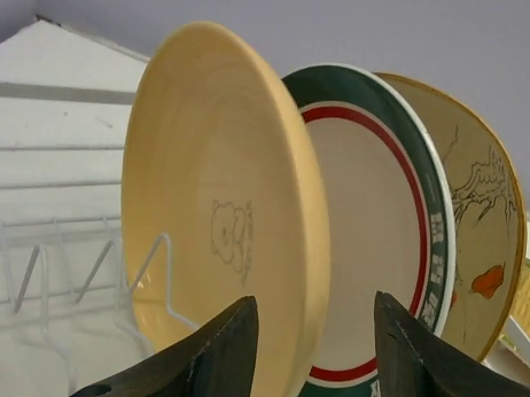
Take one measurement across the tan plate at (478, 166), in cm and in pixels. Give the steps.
Actual size ~ 12.6 cm
Edge pixels: (439, 91), (499, 335)
Size in pixels = sqrt((499 - 439)**2 + (335 - 91)**2) = 251 px
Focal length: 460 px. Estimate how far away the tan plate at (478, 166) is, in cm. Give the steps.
Distance from the camera = focal length * actual size / size in pixels = 460 * 12.6 / 251 = 23.1 cm
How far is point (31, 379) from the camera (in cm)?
25.7
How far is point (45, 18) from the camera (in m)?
0.526
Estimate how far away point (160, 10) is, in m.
0.509
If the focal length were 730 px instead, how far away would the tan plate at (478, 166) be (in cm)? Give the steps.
Distance from the camera = focal length * actual size / size in pixels = 730 * 12.6 / 251 = 36.6 cm
